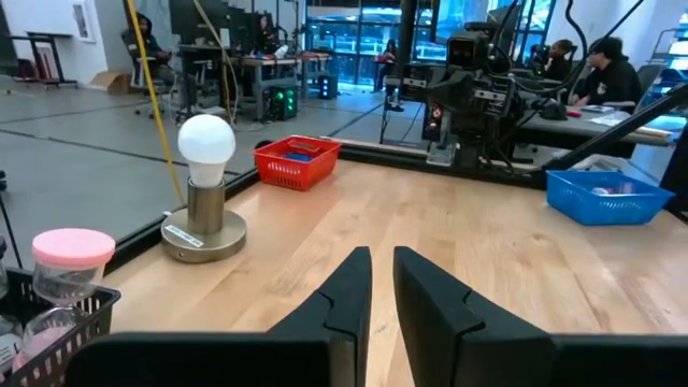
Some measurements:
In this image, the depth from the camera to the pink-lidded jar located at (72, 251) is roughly 21.8 cm.
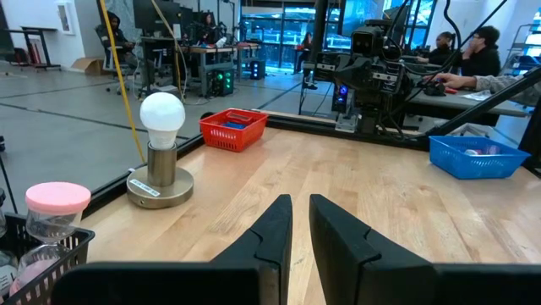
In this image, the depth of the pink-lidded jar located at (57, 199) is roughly 21.8 cm.
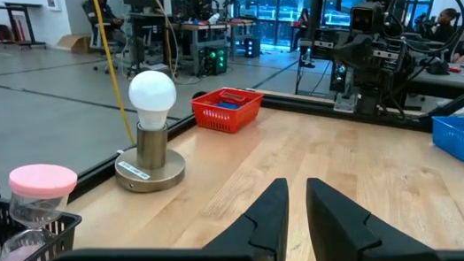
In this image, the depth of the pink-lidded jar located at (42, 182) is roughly 21.8 cm.
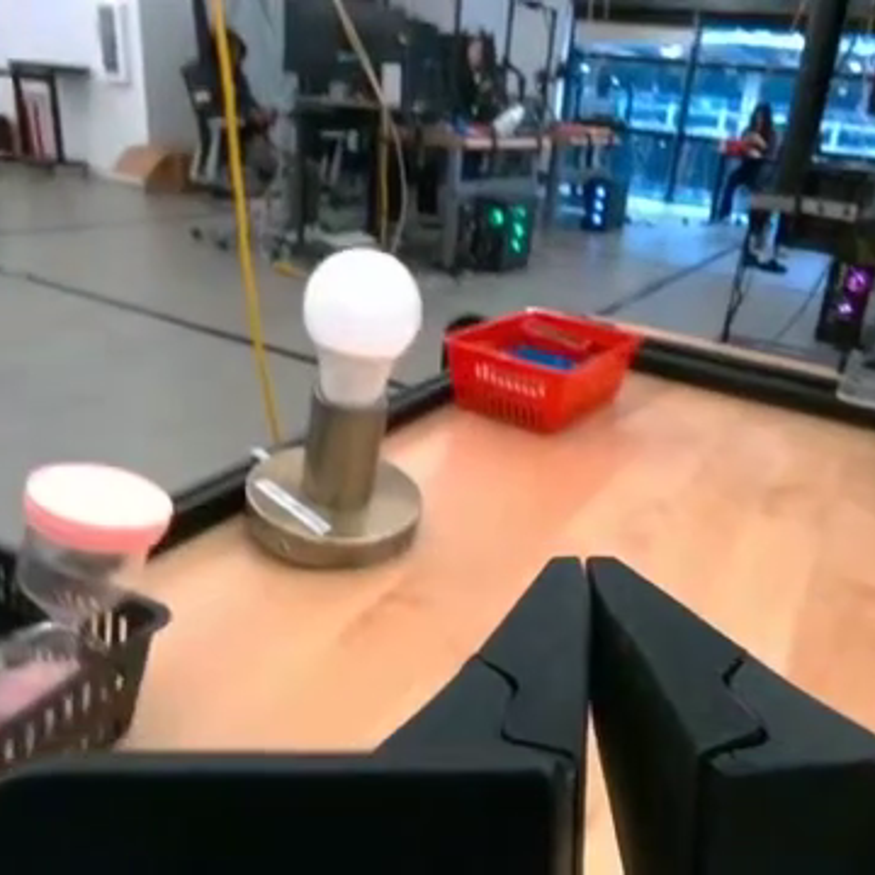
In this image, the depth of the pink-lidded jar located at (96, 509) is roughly 24.2 cm.
